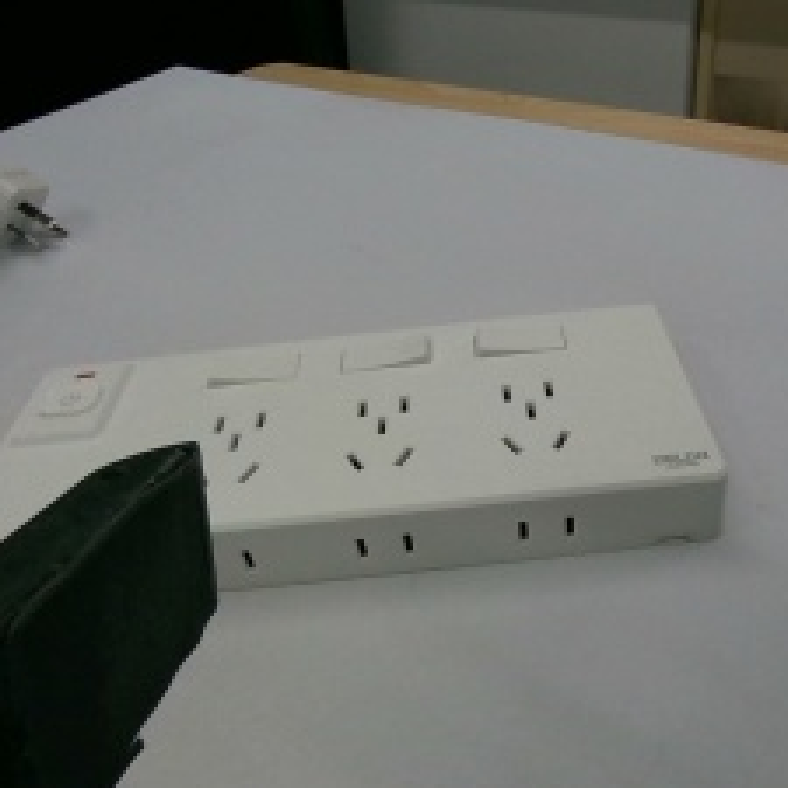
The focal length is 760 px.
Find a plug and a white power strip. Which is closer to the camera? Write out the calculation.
Plug: pixel (8, 218), depth ≈ 38.2 cm
White power strip: pixel (457, 446), depth ≈ 21.3 cm
Comparison: 21.3 < 38.2
Closer: white power strip
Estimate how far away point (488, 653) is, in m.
0.188
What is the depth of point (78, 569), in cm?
6.6
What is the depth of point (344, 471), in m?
0.210
